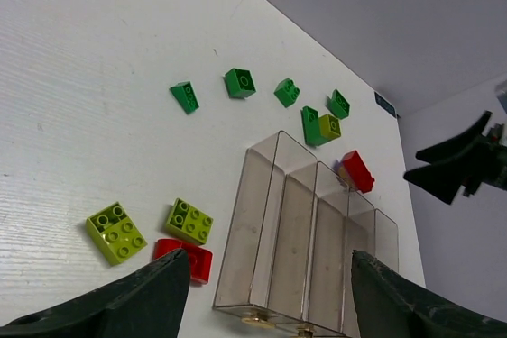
For a loop over y counting up from 0 in top-left-origin pixel coordinates, which is reached first, the small dark green lego at (x=183, y=92) or the green brick at (x=113, y=232)?
the small dark green lego
Would lifting the green brick at (x=113, y=232) straight up in the picture leave it on the right side of the image?
no
If someone viewed this photo upside down, would the small dark green lego at (x=183, y=92) look lower than the green brick at (x=113, y=232) to them?
yes
